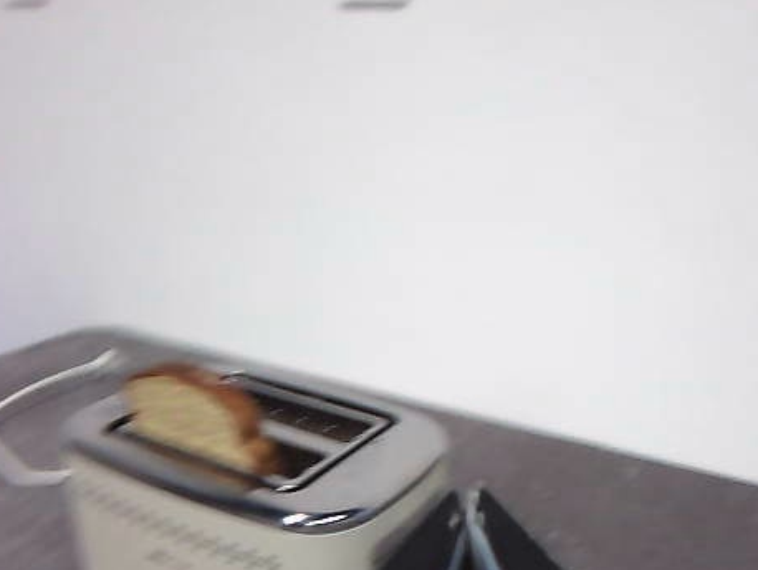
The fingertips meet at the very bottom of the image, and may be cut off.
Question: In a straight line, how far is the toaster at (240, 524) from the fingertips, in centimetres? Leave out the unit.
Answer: 32.8

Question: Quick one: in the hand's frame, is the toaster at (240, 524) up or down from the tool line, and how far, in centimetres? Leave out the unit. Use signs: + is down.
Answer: 16.3

